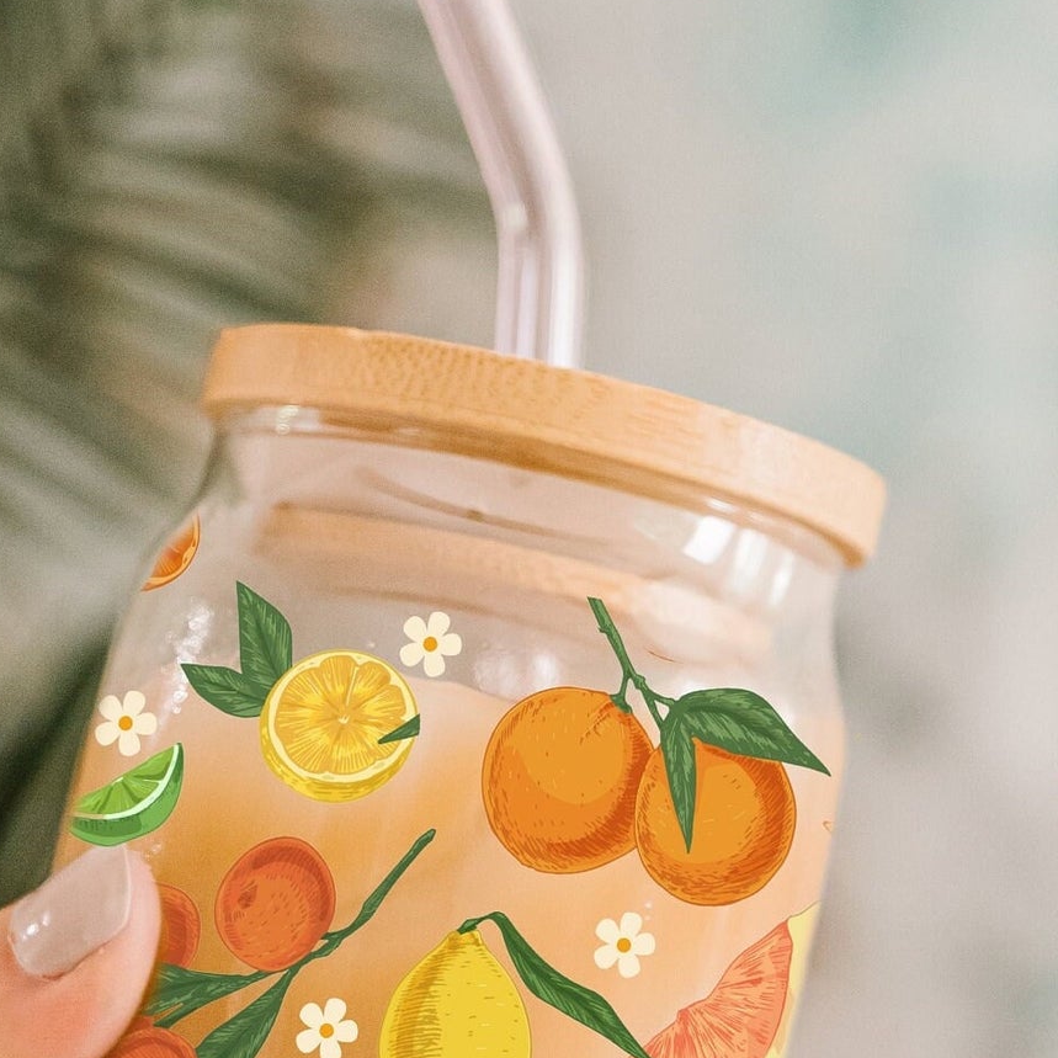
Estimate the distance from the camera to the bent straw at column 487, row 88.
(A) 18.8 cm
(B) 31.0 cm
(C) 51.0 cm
(B)
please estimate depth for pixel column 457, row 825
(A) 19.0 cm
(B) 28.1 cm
(B)
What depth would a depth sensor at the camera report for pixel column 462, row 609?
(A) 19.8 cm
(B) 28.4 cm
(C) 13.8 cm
(B)
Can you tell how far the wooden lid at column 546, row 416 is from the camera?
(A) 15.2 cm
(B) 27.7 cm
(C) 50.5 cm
(B)
